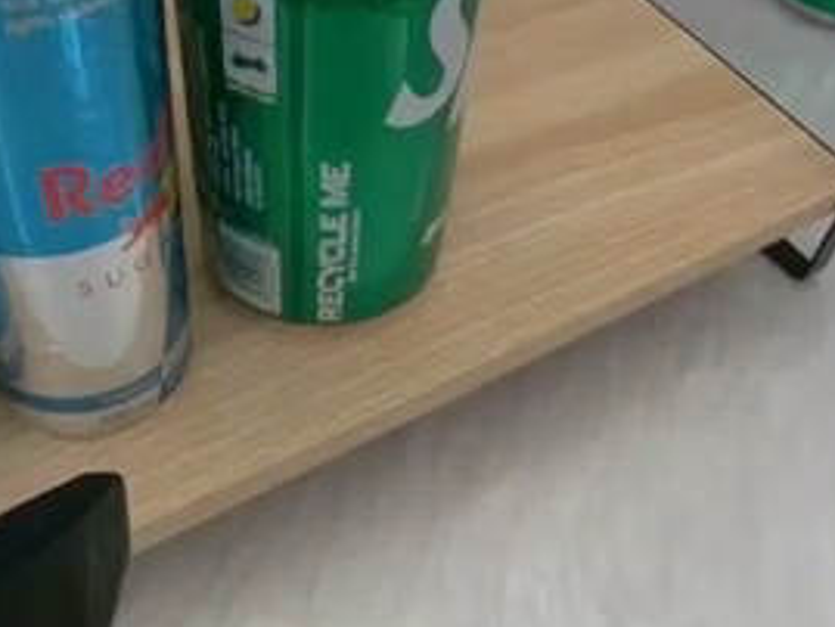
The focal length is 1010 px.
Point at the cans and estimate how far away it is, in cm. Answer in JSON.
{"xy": [324, 54], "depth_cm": 19.2}
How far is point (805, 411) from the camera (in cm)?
31.9
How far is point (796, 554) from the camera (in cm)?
28.8
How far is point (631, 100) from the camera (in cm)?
33.2
